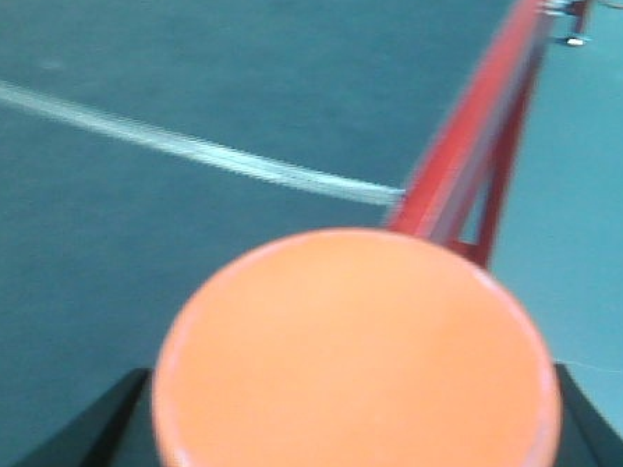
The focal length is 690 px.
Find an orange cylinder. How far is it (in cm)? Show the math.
Position in the image: (357, 399)
Edges: (154, 404), (559, 404)
Span in pixels = 559 - 154 = 405 px
Actual span ≈ 4.9 cm
Distance from the camera = focal length * actual span / span in pixels = 690 * 4.9 / 405 = 8.3 cm
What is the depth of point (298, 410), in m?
0.08
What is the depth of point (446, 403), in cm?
8.5
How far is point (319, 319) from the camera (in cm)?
9.4
